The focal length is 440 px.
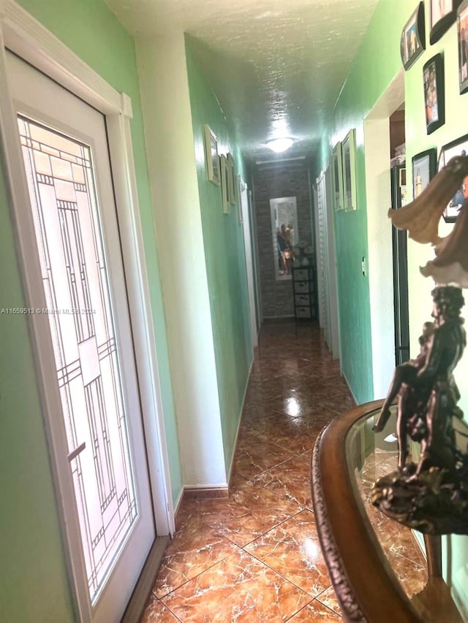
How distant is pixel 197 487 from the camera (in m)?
2.47

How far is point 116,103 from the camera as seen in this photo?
1812 millimetres

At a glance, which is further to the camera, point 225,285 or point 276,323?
point 276,323

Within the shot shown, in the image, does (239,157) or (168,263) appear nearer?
(168,263)

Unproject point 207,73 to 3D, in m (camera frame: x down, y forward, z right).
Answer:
(-1.41, 2.61, -0.16)

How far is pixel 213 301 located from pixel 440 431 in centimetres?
173

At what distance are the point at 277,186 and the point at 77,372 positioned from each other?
6127 mm

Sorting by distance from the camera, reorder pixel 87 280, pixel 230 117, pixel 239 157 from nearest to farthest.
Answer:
pixel 87 280, pixel 230 117, pixel 239 157

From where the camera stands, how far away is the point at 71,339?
1510mm

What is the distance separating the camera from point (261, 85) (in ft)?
9.55

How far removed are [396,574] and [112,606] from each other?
4.04ft

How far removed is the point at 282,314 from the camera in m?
7.45

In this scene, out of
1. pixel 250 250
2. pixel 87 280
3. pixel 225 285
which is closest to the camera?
pixel 87 280

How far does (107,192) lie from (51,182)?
0.42m

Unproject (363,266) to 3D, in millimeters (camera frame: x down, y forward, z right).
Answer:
(-282, 2738, 807)

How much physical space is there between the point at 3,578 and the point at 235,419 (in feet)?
7.14

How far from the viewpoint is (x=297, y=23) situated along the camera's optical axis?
2078mm

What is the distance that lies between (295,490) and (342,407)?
1218 mm

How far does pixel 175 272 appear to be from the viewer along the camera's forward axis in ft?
7.47

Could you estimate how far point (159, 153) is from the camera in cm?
218

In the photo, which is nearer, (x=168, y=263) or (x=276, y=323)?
(x=168, y=263)

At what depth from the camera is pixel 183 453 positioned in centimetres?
244

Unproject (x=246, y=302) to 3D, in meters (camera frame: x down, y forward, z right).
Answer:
(-0.10, 4.63, 0.13)
